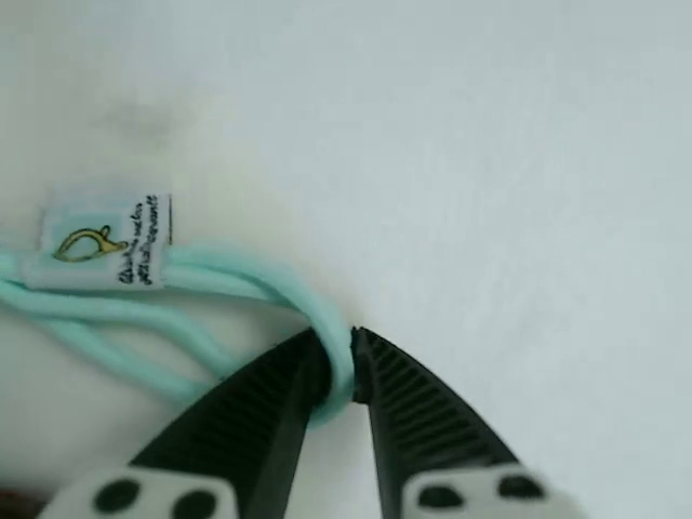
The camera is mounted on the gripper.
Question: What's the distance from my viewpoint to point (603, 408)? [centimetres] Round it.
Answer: It's about 17 centimetres away.

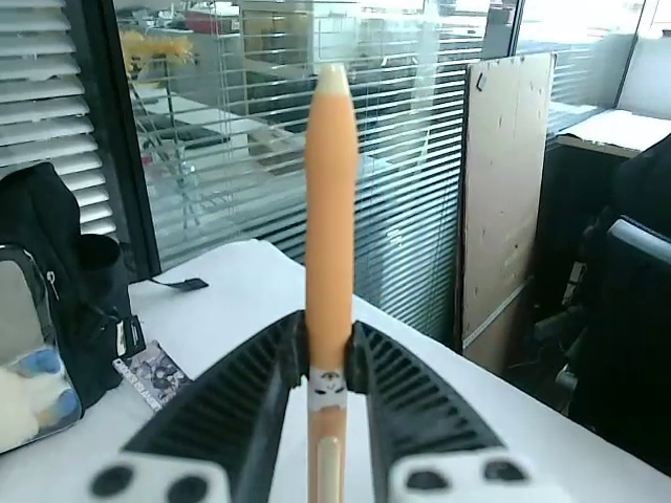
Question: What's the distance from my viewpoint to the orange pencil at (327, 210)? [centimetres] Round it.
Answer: It's about 12 centimetres away.

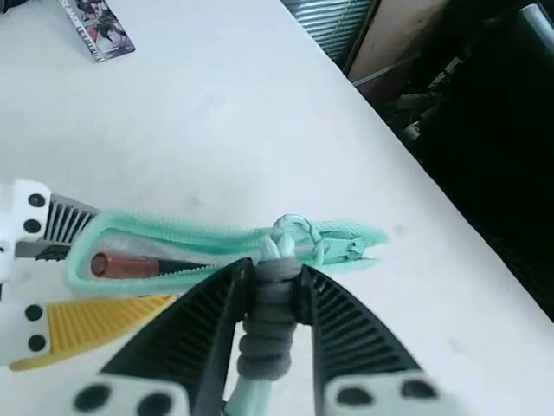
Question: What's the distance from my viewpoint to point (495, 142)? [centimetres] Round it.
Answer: It's about 52 centimetres away.

